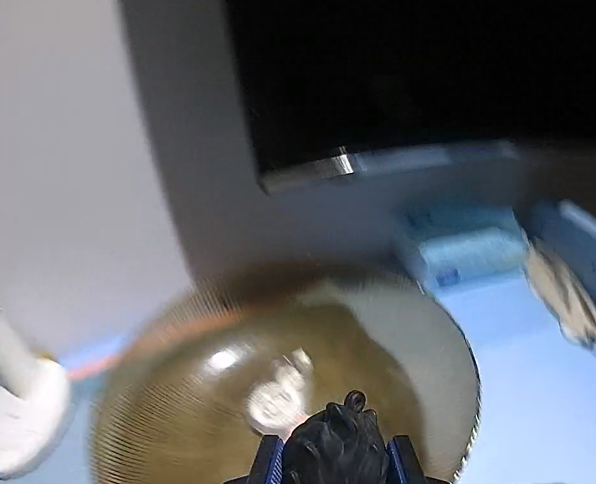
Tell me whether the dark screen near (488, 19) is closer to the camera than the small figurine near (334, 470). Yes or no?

no

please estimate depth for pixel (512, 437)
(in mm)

The camera is 244 millimeters from pixel (512, 437).

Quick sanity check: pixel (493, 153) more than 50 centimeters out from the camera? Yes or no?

no

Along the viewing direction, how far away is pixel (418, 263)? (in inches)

It's about 15.6 inches away.

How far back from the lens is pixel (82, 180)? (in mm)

I'd estimate 346 millimeters.

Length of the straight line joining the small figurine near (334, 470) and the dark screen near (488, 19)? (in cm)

Looks like 31.9 centimeters.

